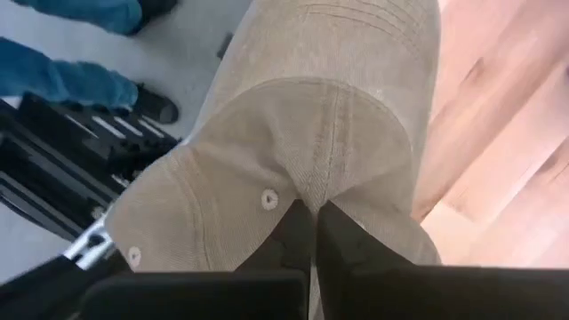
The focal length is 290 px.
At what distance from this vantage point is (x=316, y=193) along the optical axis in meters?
0.108

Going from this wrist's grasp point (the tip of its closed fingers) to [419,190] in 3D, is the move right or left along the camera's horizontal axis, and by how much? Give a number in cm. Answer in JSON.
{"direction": "right", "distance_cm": 11.1}

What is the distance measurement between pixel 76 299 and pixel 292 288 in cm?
21.0

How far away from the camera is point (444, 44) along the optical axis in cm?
23.6

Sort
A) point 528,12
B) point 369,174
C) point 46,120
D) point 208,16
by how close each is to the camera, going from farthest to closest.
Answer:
point 208,16 > point 46,120 > point 528,12 > point 369,174

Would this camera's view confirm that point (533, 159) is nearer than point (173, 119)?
Yes

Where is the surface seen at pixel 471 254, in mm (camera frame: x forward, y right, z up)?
(253, 168, -83)

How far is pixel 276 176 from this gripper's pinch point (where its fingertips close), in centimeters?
1.9

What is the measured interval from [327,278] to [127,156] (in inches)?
12.60

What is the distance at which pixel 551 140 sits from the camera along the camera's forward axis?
0.232m

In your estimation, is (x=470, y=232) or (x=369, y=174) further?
(x=470, y=232)

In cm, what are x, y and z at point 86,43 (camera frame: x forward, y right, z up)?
(114.3, -78.5, 47.6)

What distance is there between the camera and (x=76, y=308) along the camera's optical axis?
17.9 centimetres

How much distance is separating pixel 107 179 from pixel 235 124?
23.6 centimetres

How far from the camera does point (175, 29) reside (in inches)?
42.38

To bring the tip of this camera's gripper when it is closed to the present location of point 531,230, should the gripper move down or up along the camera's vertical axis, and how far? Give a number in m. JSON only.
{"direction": "down", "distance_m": 0.040}

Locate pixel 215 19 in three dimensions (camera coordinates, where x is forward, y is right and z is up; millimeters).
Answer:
(1047, -245, 521)

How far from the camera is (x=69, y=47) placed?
1.158 m

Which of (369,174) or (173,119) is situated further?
(173,119)

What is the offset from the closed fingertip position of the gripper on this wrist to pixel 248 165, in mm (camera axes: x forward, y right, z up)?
(9, -25, 17)

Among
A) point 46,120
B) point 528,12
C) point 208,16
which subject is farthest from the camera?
point 208,16

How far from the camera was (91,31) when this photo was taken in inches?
44.64

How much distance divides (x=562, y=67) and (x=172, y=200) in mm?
300

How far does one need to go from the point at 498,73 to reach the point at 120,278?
0.956ft

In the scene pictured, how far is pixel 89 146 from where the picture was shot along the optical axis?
31.1 cm

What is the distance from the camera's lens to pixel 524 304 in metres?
0.036

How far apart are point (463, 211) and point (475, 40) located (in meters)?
0.143
